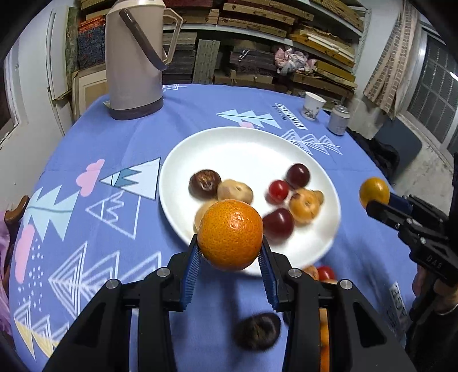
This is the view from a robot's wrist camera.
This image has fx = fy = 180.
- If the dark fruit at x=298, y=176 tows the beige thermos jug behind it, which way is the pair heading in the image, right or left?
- right
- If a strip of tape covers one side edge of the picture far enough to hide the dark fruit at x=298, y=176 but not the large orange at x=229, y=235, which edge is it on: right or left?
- right
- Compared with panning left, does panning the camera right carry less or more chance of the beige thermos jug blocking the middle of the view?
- less
